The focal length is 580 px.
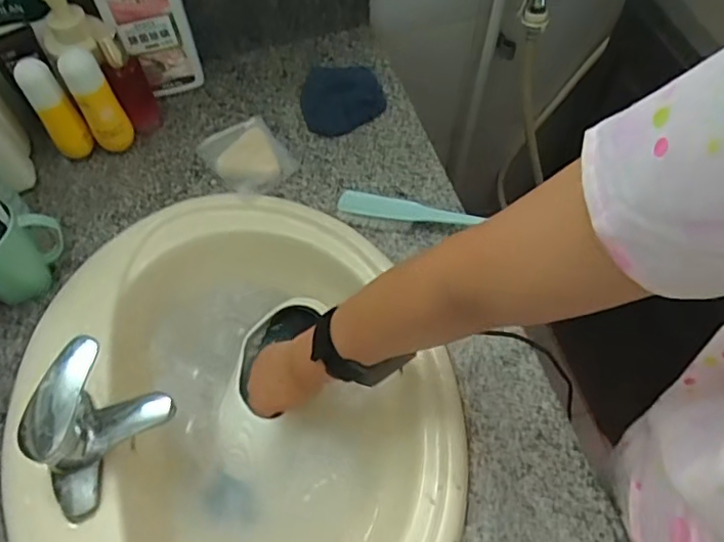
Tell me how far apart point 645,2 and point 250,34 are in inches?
23.48

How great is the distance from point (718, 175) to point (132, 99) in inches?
27.17

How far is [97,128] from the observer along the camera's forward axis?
2.320 ft

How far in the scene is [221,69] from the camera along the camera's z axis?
2.686 ft

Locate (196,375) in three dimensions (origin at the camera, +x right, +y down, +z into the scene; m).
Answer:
(-0.196, 0.123, 0.676)

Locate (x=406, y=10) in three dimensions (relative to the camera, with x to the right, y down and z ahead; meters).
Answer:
(0.079, -0.469, 1.024)

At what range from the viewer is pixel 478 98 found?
1139 mm

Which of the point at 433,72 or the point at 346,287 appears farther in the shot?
the point at 433,72

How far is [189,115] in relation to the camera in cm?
78.8

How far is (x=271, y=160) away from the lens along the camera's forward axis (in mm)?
728

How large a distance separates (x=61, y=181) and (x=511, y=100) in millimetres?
826

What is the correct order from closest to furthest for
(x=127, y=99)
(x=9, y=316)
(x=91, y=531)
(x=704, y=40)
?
1. (x=91, y=531)
2. (x=9, y=316)
3. (x=127, y=99)
4. (x=704, y=40)

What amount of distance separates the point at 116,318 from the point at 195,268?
10.5 centimetres

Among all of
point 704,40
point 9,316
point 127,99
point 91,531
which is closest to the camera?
point 91,531

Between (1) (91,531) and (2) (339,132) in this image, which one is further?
(2) (339,132)

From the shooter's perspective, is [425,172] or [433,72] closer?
[425,172]

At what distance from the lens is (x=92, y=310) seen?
0.647 meters

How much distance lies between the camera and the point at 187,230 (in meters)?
0.688

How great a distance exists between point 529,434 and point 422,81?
0.753 m

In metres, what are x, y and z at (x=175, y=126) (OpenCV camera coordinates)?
(-0.258, -0.200, 0.780)

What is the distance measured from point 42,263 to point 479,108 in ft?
2.797

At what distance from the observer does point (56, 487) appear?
53.6 cm

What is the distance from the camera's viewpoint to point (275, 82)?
0.814 m
